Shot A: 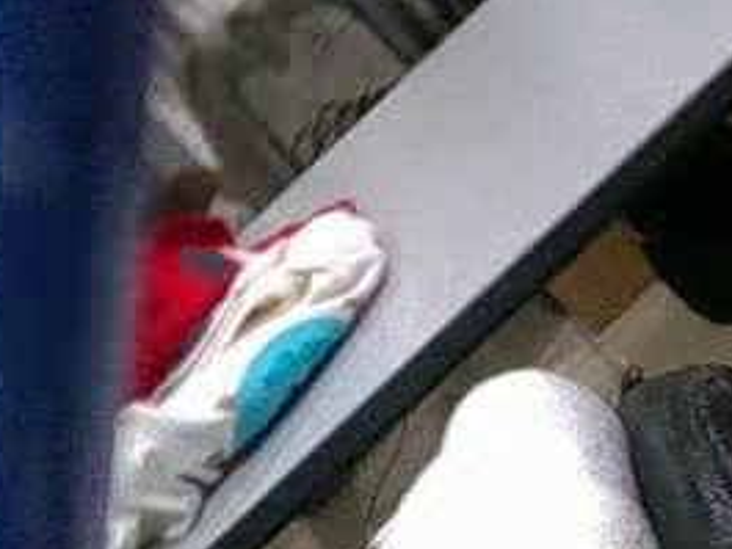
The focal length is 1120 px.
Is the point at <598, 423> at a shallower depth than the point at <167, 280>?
yes

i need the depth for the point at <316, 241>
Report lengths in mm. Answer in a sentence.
I'd say 726 mm.

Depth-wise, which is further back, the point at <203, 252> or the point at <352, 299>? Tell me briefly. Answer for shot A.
Farther: the point at <203, 252>

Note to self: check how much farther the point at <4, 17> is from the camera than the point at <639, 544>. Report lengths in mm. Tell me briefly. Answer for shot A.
23 mm farther.

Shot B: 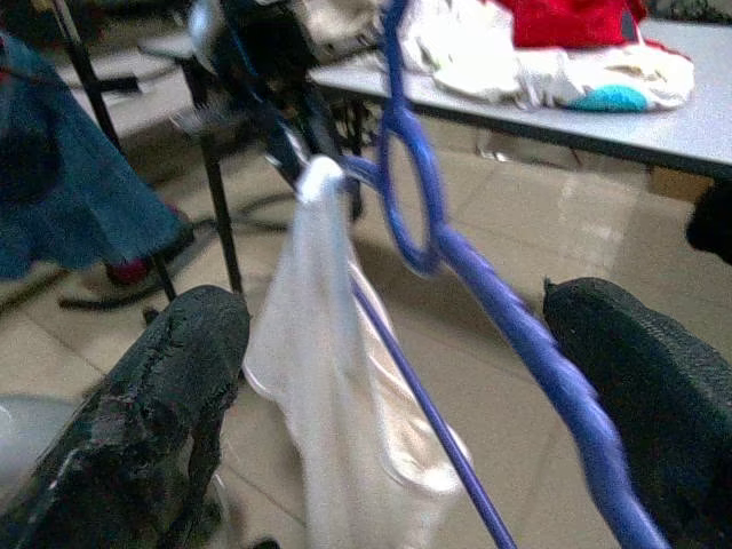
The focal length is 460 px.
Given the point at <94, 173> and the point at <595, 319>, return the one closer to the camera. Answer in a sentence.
The point at <595, 319> sits closer.

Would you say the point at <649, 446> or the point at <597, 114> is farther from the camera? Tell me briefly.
Probably the point at <597, 114>.

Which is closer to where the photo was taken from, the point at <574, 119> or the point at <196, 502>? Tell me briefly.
The point at <196, 502>, by the look of it.

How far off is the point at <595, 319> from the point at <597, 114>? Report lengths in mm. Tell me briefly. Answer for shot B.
About 597 mm apart.

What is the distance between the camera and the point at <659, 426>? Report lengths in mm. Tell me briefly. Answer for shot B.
Approximately 66 mm.

